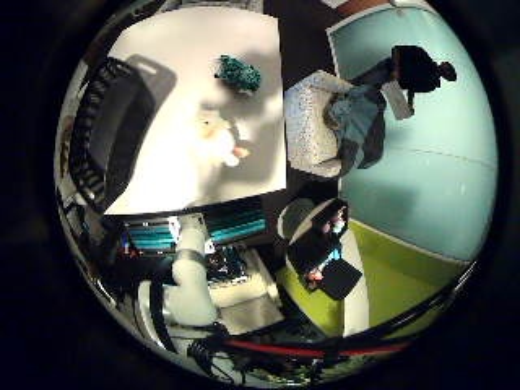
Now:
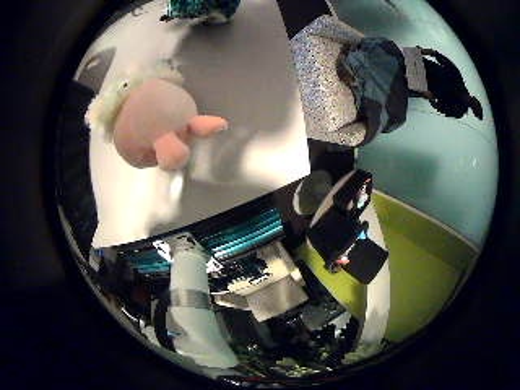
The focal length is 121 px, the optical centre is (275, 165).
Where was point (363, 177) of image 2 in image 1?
[339, 205]
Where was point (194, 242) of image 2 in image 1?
[202, 223]
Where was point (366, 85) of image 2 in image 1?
[347, 128]
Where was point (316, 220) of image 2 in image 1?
[294, 239]
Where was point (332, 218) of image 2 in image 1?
[309, 238]
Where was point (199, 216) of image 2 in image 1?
[215, 200]
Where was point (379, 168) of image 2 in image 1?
[361, 200]
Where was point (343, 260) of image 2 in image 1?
[318, 276]
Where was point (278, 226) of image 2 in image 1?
[262, 224]
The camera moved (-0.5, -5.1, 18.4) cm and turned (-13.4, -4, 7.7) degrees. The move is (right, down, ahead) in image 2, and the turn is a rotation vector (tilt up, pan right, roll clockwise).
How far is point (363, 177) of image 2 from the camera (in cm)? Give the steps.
Same point in image 1: (339, 205)
Lens distortion: too large to triangulate
Estimated depth ~ 80.5 cm
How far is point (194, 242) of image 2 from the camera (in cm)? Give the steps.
Same point in image 1: (202, 223)
Lens distortion: too large to triangulate
Estimated depth ~ 23.6 cm
